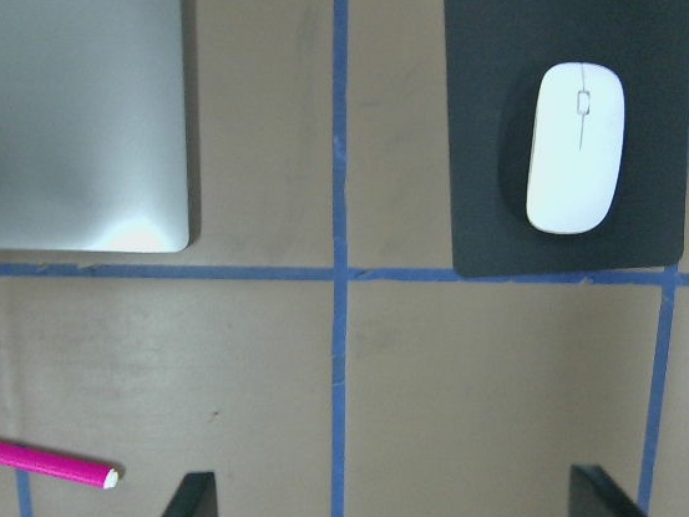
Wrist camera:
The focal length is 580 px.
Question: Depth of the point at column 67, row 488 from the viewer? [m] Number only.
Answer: 0.450

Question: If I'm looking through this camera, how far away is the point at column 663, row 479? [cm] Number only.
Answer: 44.2

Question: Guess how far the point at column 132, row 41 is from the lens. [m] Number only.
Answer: 0.389

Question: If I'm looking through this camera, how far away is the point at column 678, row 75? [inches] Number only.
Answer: 15.5

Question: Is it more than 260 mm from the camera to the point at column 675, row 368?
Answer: yes

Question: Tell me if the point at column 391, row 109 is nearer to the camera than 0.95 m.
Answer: yes

